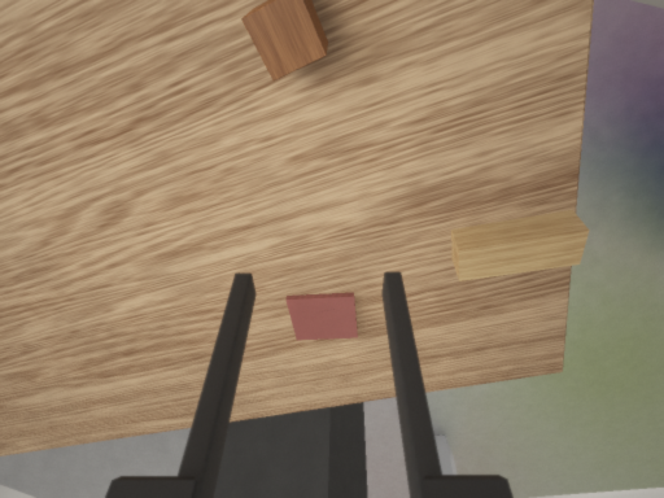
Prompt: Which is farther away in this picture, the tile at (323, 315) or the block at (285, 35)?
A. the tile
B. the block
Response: A. the tile

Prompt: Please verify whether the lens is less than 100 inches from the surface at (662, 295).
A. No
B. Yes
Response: B. Yes

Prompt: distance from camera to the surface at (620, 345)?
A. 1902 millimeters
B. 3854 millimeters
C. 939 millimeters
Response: A. 1902 millimeters

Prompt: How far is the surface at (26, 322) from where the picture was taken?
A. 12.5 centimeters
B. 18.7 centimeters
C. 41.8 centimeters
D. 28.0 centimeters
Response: C. 41.8 centimeters

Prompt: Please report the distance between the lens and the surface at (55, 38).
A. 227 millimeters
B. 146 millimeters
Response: A. 227 millimeters

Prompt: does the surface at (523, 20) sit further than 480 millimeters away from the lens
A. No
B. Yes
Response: A. No

